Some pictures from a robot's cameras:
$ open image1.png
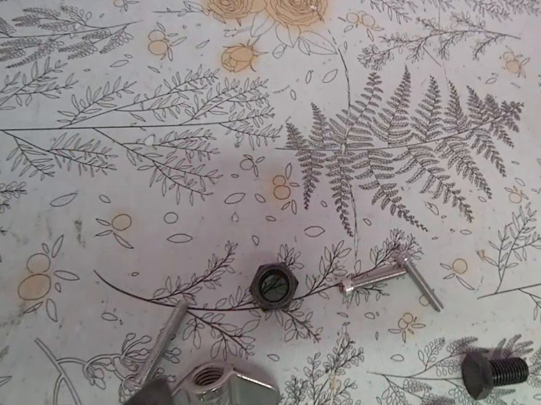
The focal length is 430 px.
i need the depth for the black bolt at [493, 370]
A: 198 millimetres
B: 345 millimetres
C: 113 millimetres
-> A
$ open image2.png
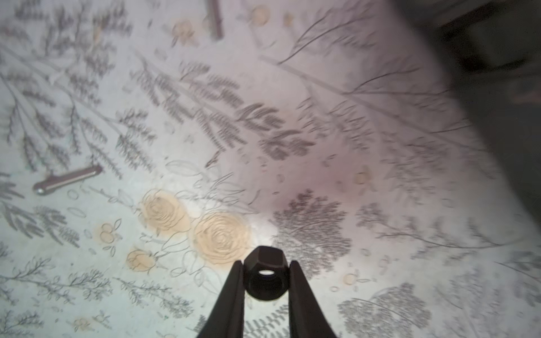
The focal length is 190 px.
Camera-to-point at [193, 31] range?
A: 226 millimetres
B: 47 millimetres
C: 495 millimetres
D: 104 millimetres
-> D
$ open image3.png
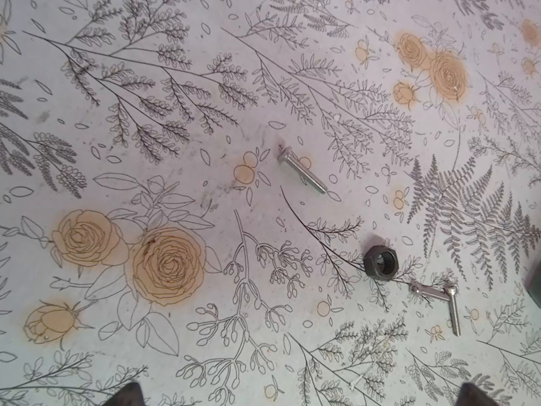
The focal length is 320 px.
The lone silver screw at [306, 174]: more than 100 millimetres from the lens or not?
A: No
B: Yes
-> B
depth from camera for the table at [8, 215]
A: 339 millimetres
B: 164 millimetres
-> B
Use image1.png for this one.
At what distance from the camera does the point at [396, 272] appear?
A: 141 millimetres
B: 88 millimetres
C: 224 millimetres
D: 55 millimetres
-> C
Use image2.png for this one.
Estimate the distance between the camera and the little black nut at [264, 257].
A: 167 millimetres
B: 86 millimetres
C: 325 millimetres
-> B
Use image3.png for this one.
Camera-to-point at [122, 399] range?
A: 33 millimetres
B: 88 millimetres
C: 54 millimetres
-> B
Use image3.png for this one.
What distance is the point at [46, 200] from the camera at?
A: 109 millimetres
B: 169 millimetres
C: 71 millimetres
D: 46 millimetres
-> B
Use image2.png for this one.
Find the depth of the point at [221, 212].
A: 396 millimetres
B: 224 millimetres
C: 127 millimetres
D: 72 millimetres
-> C
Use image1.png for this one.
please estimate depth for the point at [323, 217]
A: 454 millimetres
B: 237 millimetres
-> B
